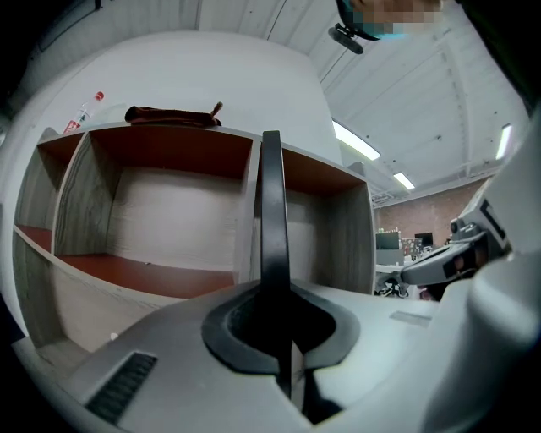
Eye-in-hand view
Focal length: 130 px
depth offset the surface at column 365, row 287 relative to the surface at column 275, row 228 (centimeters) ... 13
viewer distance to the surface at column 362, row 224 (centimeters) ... 25
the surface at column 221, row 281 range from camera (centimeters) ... 22
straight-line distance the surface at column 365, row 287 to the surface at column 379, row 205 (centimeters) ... 513
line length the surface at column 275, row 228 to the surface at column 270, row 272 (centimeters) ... 3
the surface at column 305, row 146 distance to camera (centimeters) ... 38
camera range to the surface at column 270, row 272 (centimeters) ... 8
